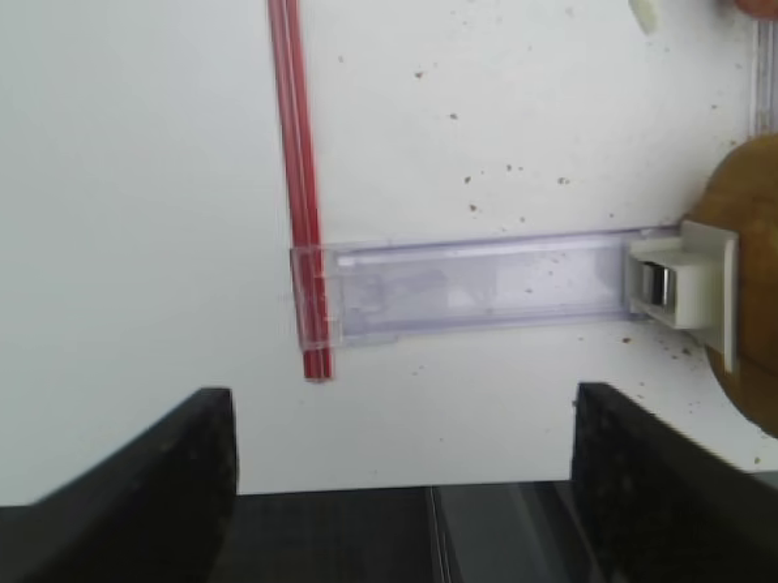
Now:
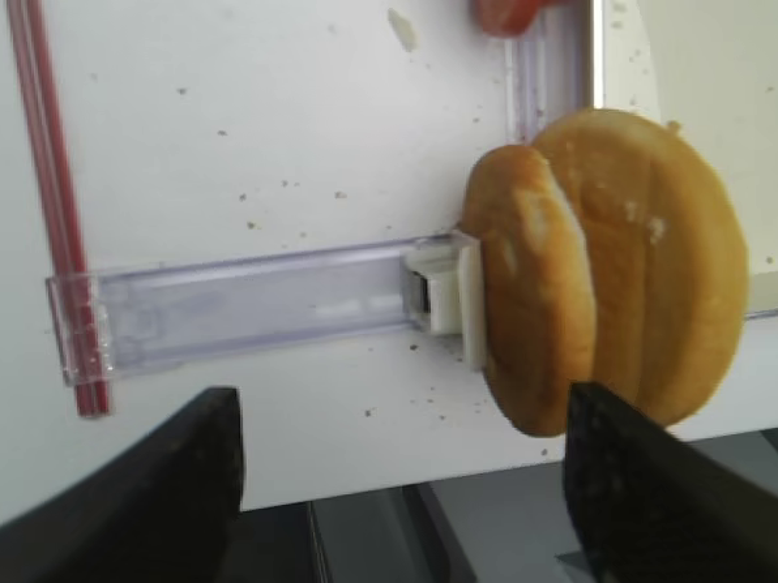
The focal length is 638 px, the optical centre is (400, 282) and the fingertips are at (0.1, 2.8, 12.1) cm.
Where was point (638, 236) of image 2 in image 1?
out of view
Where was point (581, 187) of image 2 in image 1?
out of view
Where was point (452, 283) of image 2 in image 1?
[711, 276]
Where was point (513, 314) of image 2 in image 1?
out of view
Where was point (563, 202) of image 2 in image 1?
out of view
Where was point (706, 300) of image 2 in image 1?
out of view
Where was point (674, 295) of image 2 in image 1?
out of view
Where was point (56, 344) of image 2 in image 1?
[293, 310]
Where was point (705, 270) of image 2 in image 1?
out of view
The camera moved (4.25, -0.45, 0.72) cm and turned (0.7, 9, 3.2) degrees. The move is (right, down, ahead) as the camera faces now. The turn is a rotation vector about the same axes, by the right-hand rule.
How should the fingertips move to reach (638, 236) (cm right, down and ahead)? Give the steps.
Match in image 1: out of view, so can't triangulate
Depth by eye ≈ 16.8 cm
Right of the camera = (x - centre x) · depth / focal length = (638 - 400) · 16.8 / 638 = 6.3 cm
Down from the camera = (y - centre y) · depth / focal length = (236 - 282) · 16.8 / 638 = -1.2 cm
From the fingertips = (right, down, depth) - fingertips = (6.3, -1.2, 16.8) - (0.1, 2.8, 12.1) = (6.2, -4.0, 4.7) cm
Between the fingers? no
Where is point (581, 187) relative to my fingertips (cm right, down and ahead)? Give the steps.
Match in image 1: out of view, so can't triangulate
Depth by eye ≈ 18.7 cm
Right of the camera = (x - centre x) · depth / focal length = (581 - 400) · 18.7 / 638 = 5.3 cm
Down from the camera = (y - centre y) · depth / focal length = (187 - 282) · 18.7 / 638 = -2.8 cm
From the fingertips = (right, down, depth) - fingertips = (5.3, -2.8, 18.7) - (0.1, 2.8, 12.1) = (5.2, -5.6, 6.6) cm
Between the fingers? no
